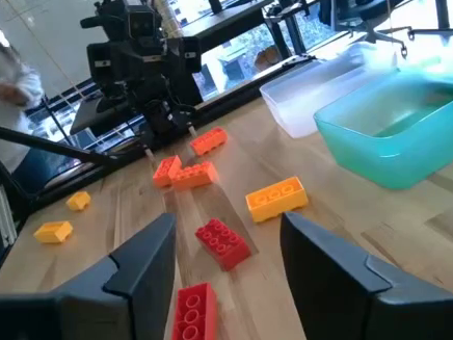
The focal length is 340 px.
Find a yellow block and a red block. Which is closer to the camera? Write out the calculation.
Yellow block: at (54, 231), depth ≈ 55.5 cm
Red block: at (225, 244), depth ≈ 34.8 cm
Compare the depths: 34.8 < 55.5
Answer: red block
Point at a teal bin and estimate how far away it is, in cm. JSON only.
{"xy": [428, 119], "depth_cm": 29.7}
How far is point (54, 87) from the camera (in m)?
3.316
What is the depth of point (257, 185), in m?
0.459
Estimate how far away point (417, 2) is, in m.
3.166
